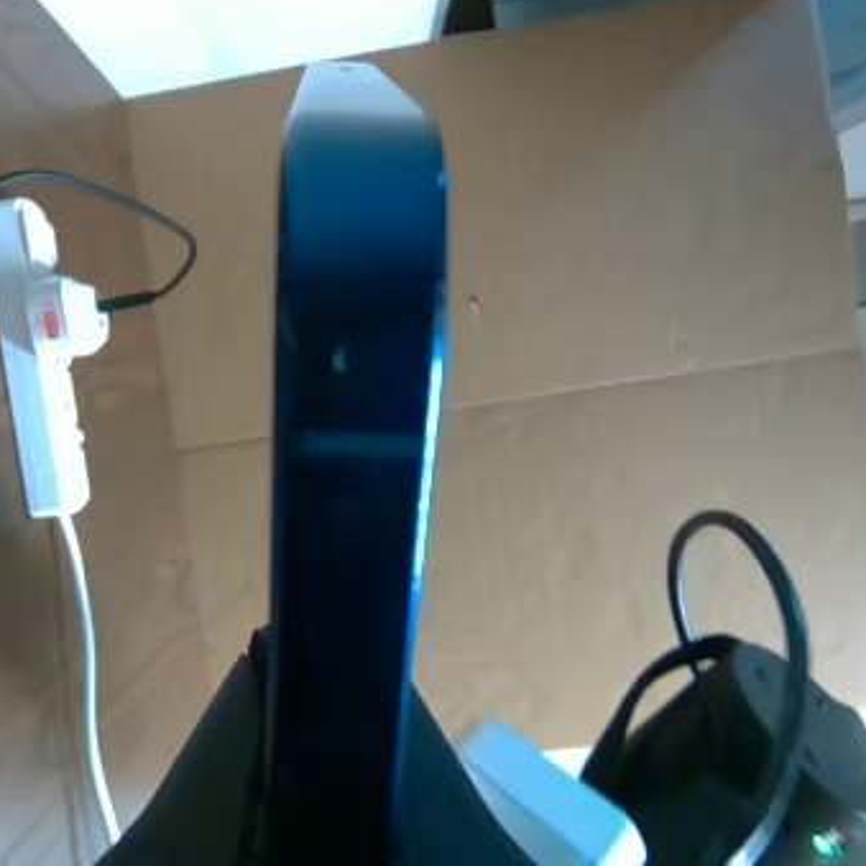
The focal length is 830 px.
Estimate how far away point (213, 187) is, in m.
0.948
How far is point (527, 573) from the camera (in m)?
0.938
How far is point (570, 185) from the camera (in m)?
0.900
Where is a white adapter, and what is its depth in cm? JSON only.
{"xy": [44, 305], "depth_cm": 51.8}
